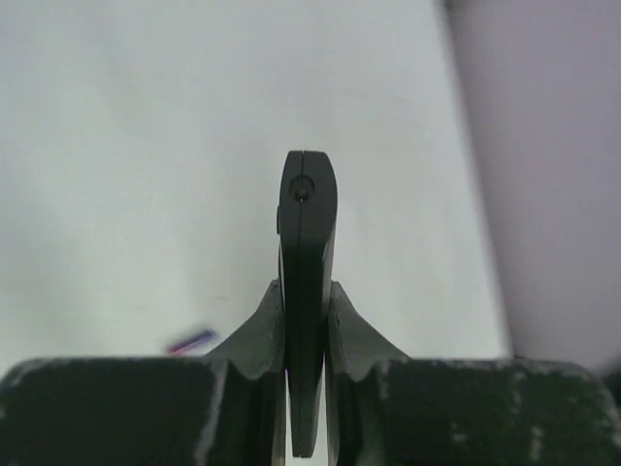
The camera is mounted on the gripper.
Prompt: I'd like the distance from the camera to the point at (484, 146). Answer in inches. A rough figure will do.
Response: About 29 inches.

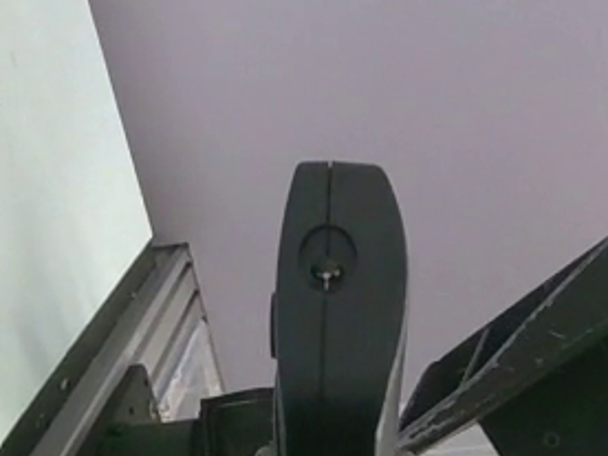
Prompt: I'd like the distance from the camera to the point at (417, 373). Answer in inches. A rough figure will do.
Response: About 33 inches.

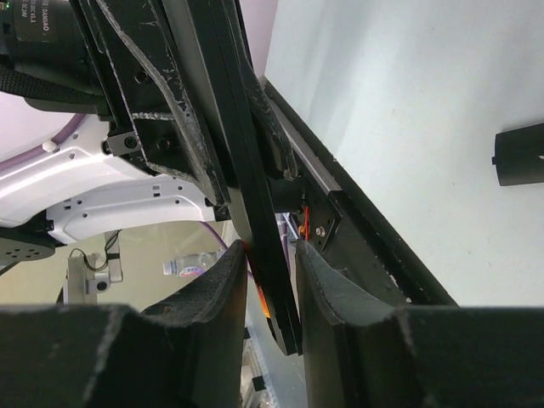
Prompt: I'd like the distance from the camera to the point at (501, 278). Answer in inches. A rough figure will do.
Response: About 10 inches.

